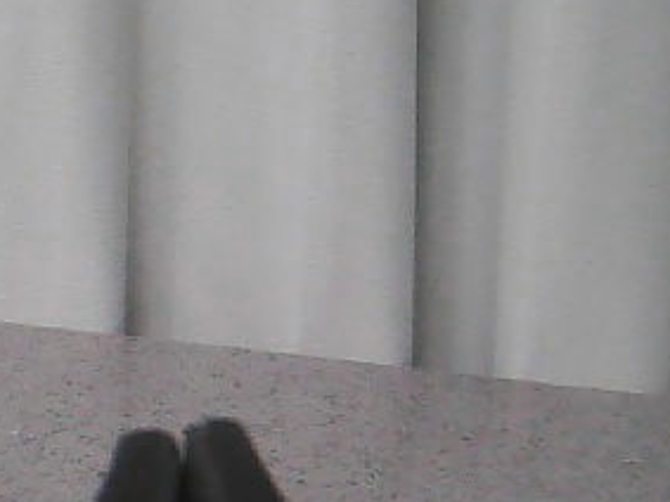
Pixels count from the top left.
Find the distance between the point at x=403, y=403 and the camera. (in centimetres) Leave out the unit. 61.6
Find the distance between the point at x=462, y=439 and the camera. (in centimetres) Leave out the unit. 58.2
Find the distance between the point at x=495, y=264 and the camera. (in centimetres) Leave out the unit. 65.6
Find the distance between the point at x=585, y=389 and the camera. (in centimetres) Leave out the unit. 65.0
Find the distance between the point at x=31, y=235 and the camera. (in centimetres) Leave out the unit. 66.6
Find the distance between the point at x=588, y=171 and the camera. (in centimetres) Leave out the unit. 62.7
